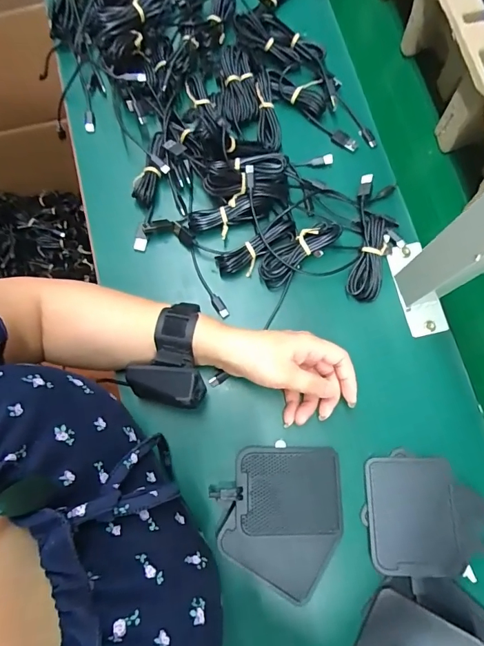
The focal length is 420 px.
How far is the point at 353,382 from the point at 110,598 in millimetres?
258

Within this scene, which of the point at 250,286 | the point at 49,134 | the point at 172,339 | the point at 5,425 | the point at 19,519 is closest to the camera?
the point at 19,519

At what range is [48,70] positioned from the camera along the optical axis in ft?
1.831

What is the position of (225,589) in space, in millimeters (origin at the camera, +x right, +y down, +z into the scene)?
(-15, 239, 375)

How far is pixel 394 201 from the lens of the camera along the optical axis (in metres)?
0.466

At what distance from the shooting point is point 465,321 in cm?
51.3

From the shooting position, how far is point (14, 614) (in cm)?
18.8

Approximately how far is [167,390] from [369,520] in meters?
0.227

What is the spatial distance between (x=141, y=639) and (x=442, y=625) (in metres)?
0.289

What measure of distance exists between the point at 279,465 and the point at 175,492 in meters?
0.141

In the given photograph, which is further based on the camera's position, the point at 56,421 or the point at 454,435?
the point at 454,435

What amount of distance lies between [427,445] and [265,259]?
0.805ft

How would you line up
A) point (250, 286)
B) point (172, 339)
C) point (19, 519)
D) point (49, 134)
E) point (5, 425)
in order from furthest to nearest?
1. point (49, 134)
2. point (250, 286)
3. point (172, 339)
4. point (5, 425)
5. point (19, 519)

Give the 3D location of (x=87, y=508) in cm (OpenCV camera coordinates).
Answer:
(-8.3, 10.0, 22.6)

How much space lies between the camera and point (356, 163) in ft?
1.546

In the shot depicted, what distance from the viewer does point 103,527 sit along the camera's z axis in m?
0.241

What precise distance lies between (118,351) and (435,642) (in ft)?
1.243

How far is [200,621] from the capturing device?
245 mm

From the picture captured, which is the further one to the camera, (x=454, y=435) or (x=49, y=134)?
(x=49, y=134)

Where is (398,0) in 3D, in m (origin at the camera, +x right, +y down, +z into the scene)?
(0.200, -0.411, 0.531)

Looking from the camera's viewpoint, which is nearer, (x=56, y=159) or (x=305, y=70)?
(x=305, y=70)

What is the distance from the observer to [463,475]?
39.5cm

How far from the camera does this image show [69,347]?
0.383 metres
